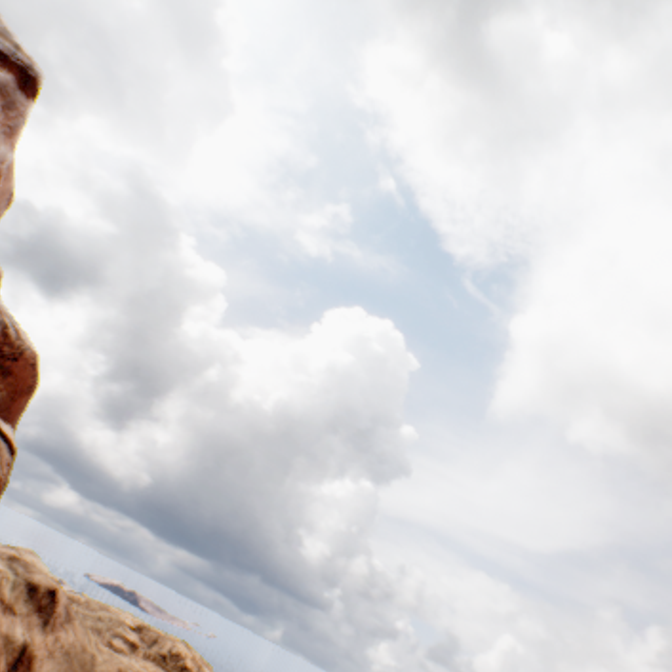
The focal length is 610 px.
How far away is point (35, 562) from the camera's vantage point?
44.4 ft

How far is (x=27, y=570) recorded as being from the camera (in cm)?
1284

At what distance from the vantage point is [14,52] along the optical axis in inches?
250

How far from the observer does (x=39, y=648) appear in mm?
11369

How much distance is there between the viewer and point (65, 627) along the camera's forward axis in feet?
40.8

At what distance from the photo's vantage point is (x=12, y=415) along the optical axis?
11.7 m

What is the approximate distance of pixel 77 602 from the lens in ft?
53.4

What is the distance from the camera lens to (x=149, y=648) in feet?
50.4
